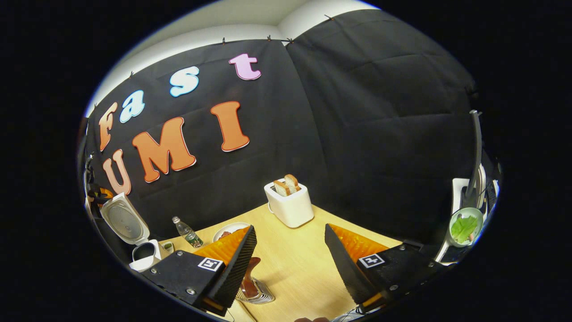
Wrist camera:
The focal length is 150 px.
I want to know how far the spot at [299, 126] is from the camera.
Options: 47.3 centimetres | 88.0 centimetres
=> 88.0 centimetres
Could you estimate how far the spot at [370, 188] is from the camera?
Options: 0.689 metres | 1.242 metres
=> 0.689 metres
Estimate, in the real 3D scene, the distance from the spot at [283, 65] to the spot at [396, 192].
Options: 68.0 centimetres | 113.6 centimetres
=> 113.6 centimetres
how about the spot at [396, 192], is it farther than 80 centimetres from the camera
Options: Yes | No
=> No
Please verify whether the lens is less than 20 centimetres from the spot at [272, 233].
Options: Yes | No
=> No
